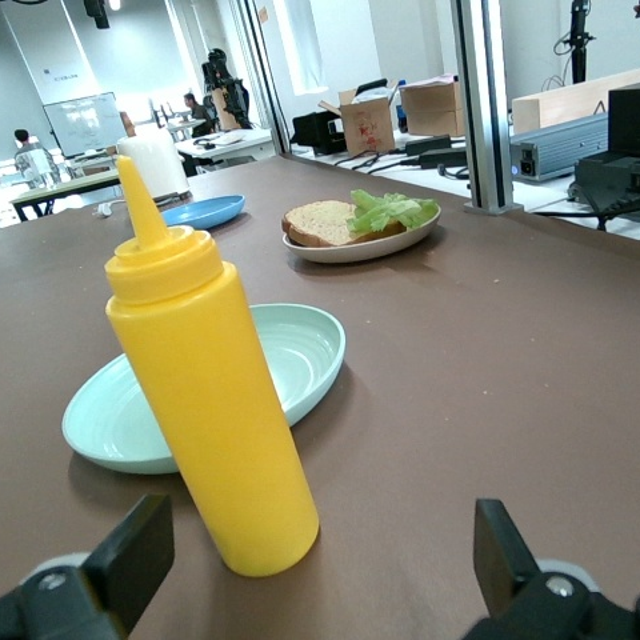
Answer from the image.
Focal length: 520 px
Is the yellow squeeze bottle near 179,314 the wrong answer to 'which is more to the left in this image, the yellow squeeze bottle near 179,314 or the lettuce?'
no
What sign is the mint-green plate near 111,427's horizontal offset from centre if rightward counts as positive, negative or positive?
negative
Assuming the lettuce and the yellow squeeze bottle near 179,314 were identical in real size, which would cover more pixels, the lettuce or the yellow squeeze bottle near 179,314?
the yellow squeeze bottle
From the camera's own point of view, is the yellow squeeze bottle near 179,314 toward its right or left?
left
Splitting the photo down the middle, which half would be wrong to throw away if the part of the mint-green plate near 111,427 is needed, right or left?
left
